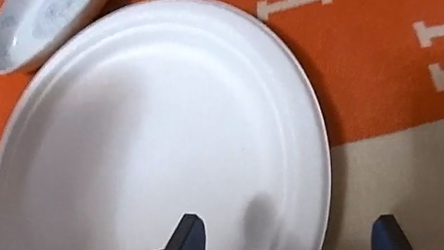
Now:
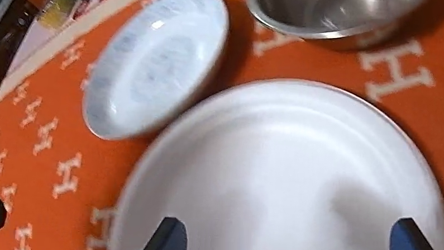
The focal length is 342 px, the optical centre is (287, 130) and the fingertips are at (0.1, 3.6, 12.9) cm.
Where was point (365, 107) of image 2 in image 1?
[251, 23]
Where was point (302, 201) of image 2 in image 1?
[174, 125]
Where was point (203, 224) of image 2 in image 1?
[78, 157]
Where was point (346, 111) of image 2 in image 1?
[228, 27]
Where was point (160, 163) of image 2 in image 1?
[40, 94]
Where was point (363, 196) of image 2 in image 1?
[237, 119]
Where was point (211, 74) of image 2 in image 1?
out of view
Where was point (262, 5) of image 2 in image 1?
out of view
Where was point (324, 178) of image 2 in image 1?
[197, 100]
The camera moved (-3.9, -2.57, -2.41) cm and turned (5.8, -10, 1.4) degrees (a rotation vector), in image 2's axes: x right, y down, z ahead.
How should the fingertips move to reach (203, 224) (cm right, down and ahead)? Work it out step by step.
Match in image 1: (78, 157)
Lens distortion: too large to triangulate
Estimated depth ≈ 21.8 cm
Right of the camera ≈ -5.7 cm
Down from the camera ≈ 6.3 cm
Offset = (right, down, depth) − fingertips = (-5.7, 6.3, 21.8) − (0.1, 3.6, 12.9) = (-5.8, 2.7, 8.9) cm
Between the fingers? no
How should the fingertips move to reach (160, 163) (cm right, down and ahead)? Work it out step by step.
Match in image 1: (40, 94)
Lens distortion: too large to triangulate
Estimated depth ≈ 24.2 cm
Right of the camera ≈ -9.5 cm
Down from the camera ≈ 2.5 cm
Offset = (right, down, depth) − fingertips = (-9.5, 2.5, 24.2) − (0.1, 3.6, 12.9) = (-9.6, -1.1, 11.3) cm
Between the fingers? no
